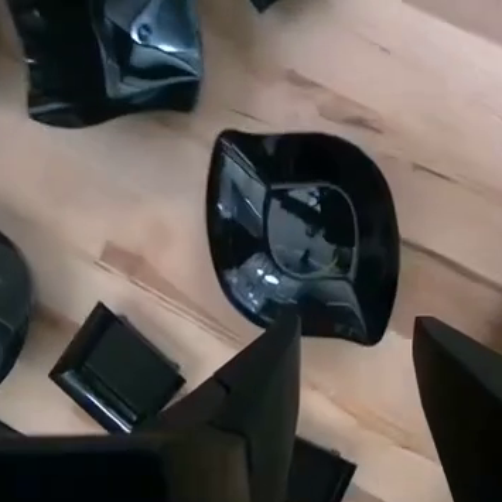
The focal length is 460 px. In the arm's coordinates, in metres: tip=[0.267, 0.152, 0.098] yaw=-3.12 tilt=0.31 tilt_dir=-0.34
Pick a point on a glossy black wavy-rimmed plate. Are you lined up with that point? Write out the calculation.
Glossy black wavy-rimmed plate: pixel (115, 58)
Going straight down, the gripper lands at: (402, 250)
Error right in the picture ≈ -0.133 m
Error up in the picture ≈ 0.081 m
Picture right, in the arm's axes = (cos(yaw), sin(yaw)) = (cos(-3.12), sin(-3.12)) = (-1.000, -0.022)
Picture up, in the arm's axes = (-sin(yaw), cos(yaw)) = (0.022, -1.000)
Move = error right · picture right + error up · picture up = -0.133 · (-1.000, -0.022) + 0.081 · (0.022, -1.000) = (0.135, -0.078) m
Goal = tip + move = (0.267, 0.152) + (0.135, -0.078) = (0.402, 0.074) m
Length of the move = √(0.135² + (-0.078)²) = 0.156 m
Lined up (within 0.02 m)? 0.156 ≥ 0.02, so no
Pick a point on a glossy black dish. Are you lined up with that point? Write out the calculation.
Glossy black dish: pixel (303, 228)
Going straight down, the gripper lands at: (402, 250)
Error right in the picture ≈ -0.041 m
Error up in the picture ≈ 0.008 m
Picture right, in the arm's axes = (cos(yaw), sin(yaw)) = (cos(-3.12), sin(-3.12)) = (-1.000, -0.022)
Picture up, in the arm's axes = (-sin(yaw), cos(yaw)) = (0.022, -1.000)
Move = error right · picture right + error up · picture up = -0.041 · (-1.000, -0.022) + 0.008 · (0.022, -1.000) = (0.041, -0.007) m
Goal = tip + move = (0.267, 0.152) + (0.041, -0.007) = (0.308, 0.145) m
Length of the move = √(0.041² + (-0.007)²) = 0.042 m
Lined up (within 0.02 m)? 0.042 ≥ 0.02, so no
